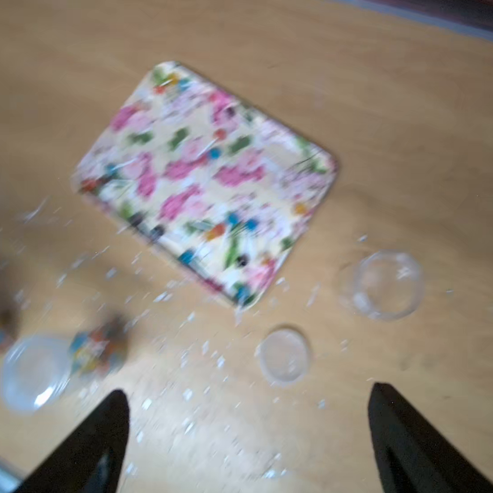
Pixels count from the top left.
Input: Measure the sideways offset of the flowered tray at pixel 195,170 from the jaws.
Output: 69 millimeters to the left
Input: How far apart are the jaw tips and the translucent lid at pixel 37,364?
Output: 243 millimeters
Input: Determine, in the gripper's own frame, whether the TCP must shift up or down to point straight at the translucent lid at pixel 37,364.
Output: down
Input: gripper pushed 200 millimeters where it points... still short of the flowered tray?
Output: yep
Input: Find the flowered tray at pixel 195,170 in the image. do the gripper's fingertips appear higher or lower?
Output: lower
